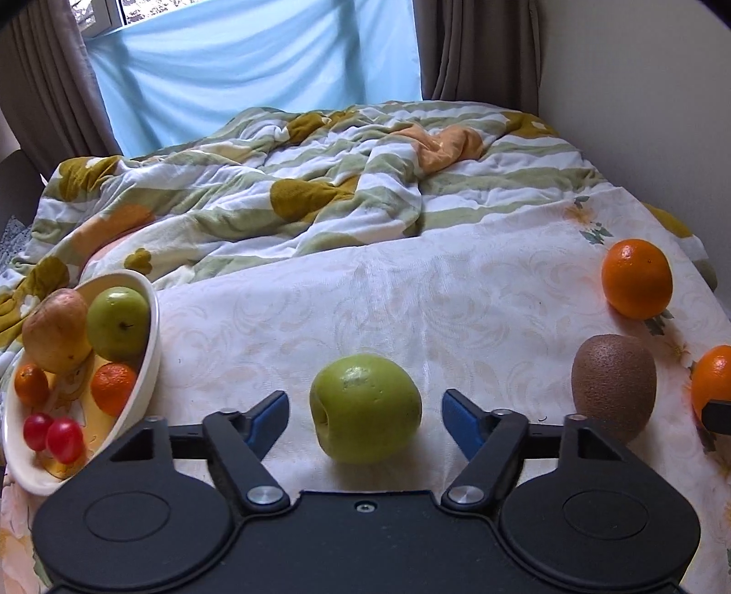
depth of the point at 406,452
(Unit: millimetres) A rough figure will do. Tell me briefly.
About 161 mm from the camera.
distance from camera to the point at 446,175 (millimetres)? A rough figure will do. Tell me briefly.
661 mm, roughly.
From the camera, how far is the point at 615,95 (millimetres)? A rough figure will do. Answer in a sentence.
I'd say 577 mm.
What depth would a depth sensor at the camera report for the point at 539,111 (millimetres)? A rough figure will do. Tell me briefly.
Around 970 mm.
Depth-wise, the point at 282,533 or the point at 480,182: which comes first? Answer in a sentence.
The nearer one is the point at 282,533.
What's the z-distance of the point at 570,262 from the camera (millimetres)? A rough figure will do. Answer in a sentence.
I'd estimate 228 mm.
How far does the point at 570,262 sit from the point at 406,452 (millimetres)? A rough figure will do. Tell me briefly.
Close to 189 mm.
